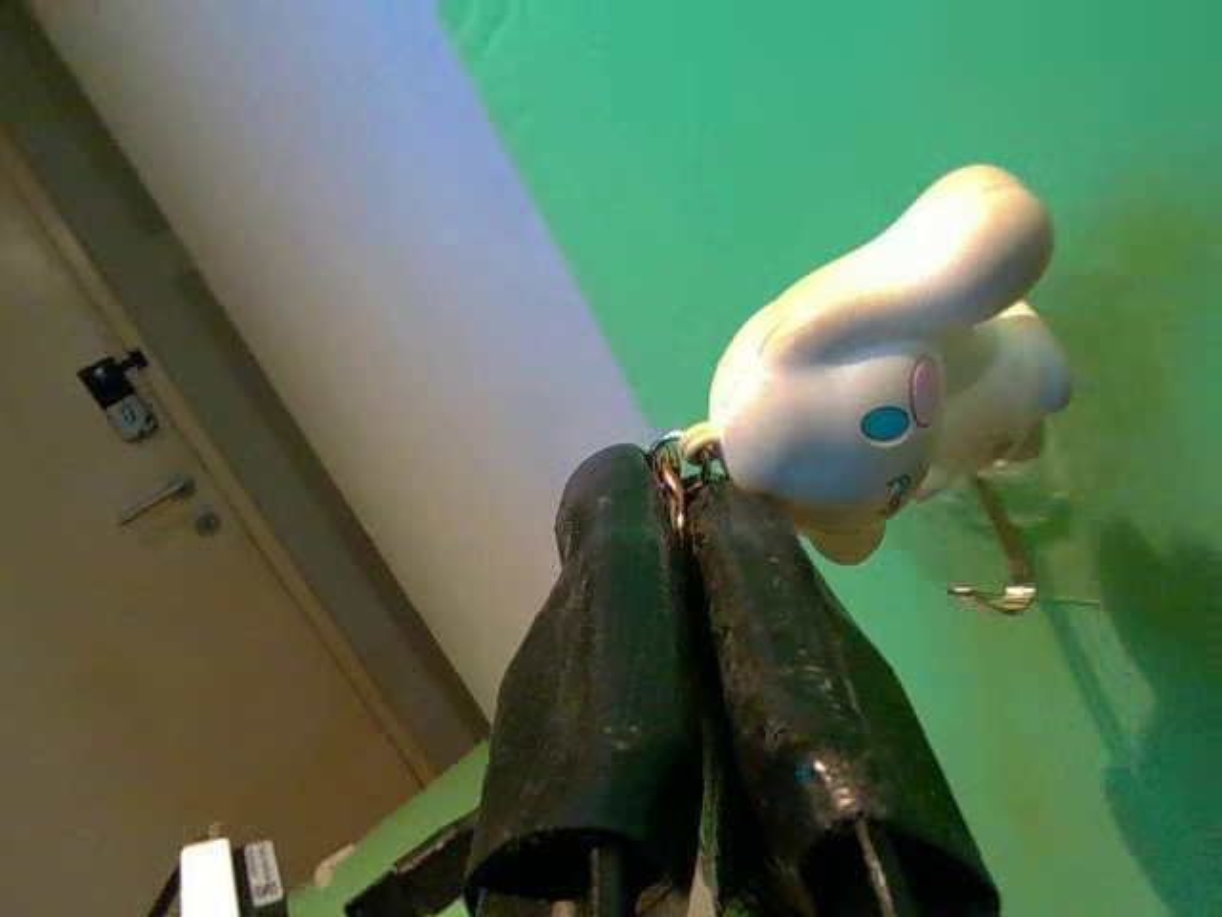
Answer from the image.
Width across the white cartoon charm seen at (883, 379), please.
Something like 3.8 cm.
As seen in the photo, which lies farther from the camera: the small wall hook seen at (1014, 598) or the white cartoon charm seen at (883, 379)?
the small wall hook
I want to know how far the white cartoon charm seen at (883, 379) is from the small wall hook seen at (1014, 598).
Estimated: 6.4 cm.
